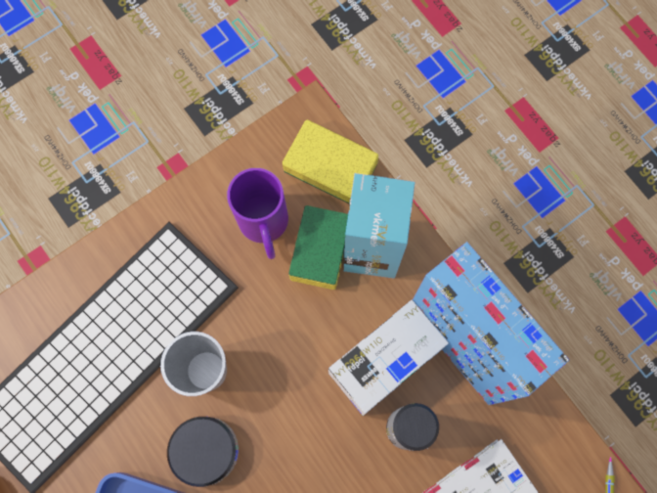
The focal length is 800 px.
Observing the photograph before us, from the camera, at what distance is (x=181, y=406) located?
1.044 metres

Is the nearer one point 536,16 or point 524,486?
point 524,486

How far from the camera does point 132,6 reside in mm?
1989

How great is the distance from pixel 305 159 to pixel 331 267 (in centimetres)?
15.3

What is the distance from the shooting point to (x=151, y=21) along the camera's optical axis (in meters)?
1.979

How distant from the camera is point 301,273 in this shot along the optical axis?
104.2cm

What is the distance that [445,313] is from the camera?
897mm

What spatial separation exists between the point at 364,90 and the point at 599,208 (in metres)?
0.624

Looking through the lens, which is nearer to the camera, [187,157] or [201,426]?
[201,426]

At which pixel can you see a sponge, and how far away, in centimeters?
(319,247), 105.0 centimeters

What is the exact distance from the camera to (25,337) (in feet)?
3.501

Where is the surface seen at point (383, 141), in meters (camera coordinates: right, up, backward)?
(0.131, 0.249, -1.902)

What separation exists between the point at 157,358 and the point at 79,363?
0.322 ft

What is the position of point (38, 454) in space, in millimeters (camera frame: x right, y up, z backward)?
(-360, -258, -1018)

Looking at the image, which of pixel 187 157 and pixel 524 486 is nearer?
pixel 524 486

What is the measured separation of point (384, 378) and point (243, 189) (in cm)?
30.4

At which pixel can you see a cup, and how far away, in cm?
(194, 364), 105.3 cm

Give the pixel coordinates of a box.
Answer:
(487, 329)

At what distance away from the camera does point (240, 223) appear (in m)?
1.029

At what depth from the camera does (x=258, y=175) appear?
1.021 m
